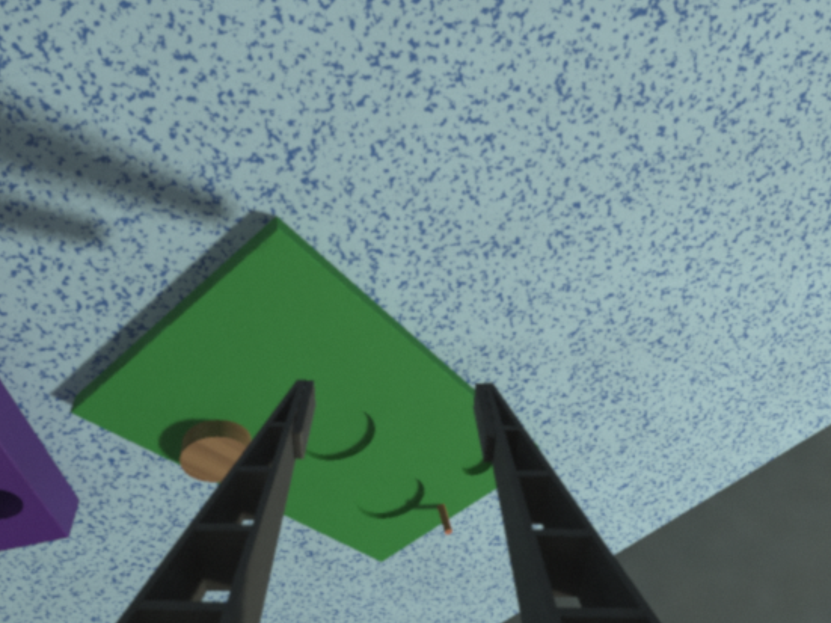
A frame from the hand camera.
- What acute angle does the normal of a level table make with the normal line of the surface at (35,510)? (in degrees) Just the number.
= 1
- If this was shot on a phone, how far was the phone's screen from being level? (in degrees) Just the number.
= 39
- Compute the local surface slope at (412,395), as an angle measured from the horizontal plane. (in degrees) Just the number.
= 0
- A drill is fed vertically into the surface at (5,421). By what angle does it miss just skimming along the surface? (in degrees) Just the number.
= 0
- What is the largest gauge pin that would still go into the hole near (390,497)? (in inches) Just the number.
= 1.4
